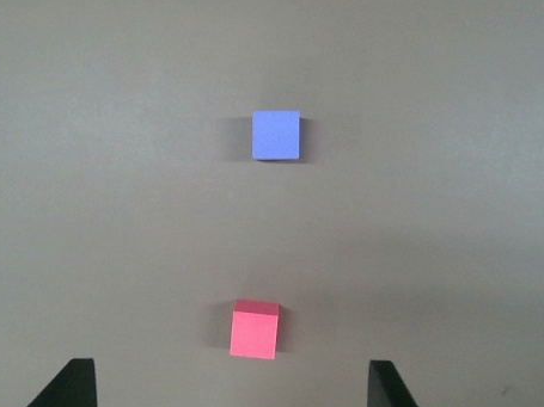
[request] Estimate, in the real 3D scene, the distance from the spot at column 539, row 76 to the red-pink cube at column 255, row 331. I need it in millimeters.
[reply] About 529 mm.
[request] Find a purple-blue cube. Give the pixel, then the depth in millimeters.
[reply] column 277, row 135, 600 mm
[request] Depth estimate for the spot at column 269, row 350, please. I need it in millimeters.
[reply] About 622 mm.
